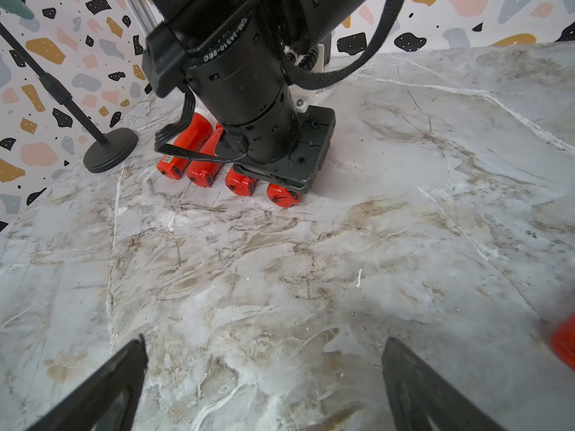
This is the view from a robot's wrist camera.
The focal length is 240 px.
Prompt: depth of the spot at pixel [252, 78]
a) 13.2 centimeters
b) 55.9 centimeters
c) 27.2 centimeters
d) 115.0 centimeters
Response: a) 13.2 centimeters

Prompt: depth of the spot at pixel [419, 364]
a) 8.2 centimeters
b) 14.5 centimeters
c) 4.7 centimeters
Response: a) 8.2 centimeters

Prompt: depth of the spot at pixel [480, 137]
a) 15.6 centimeters
b) 29.6 centimeters
Response: b) 29.6 centimeters

Prompt: depth of the spot at pixel [540, 50]
a) 35.9 centimeters
b) 65.7 centimeters
Response: a) 35.9 centimeters

Prompt: depth of the spot at pixel [107, 339]
a) 73.0 centimeters
b) 50.7 centimeters
c) 24.4 centimeters
d) 35.2 centimeters
Response: c) 24.4 centimeters

